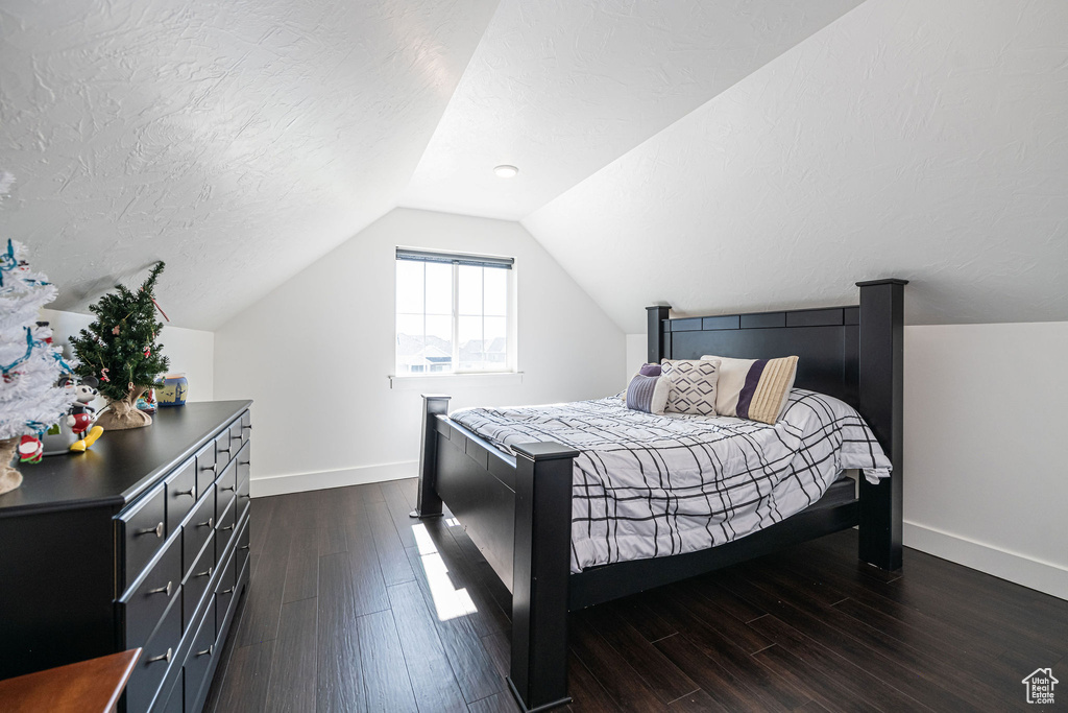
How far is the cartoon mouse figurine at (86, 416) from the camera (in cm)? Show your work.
Opposite edges: (86, 378), (86, 450)
Physical size ≈ 18.8 cm
Size in the image = 450 − 378 = 72 px
Focal length ≈ 480 px
Distance = focal length × physical size / size in the image = 480 × 18.8 / 72 = 125.3 cm
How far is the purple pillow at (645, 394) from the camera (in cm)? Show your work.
Opposite edges: (643, 375), (643, 412)
Physical size ≈ 25.1 cm
Size in the image = 412 − 375 = 37 px
Distance = focal length × physical size / size in the image = 480 × 25.1 / 37 = 325.6 cm
